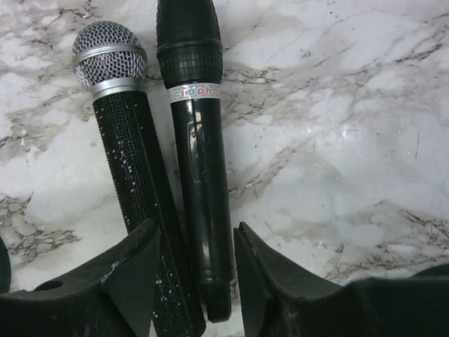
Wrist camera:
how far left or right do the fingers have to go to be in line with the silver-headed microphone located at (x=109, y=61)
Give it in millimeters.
Probably 57 mm left.
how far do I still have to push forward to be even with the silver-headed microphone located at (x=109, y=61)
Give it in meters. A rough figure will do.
0.11 m along the approach axis.
